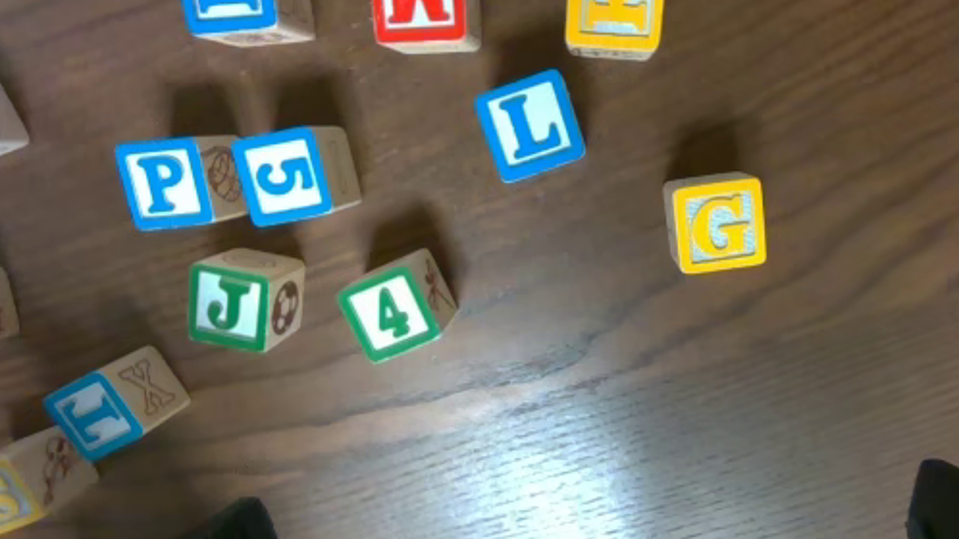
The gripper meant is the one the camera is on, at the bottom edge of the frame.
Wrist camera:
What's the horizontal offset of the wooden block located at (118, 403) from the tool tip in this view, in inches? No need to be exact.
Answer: Estimate: 7 inches to the left.
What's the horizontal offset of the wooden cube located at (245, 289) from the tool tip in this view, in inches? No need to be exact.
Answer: Estimate: 5 inches to the left.
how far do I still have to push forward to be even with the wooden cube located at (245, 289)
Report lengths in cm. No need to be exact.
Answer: About 14 centimetres along the axis.
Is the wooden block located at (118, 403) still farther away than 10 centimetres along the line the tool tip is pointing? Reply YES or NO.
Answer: YES
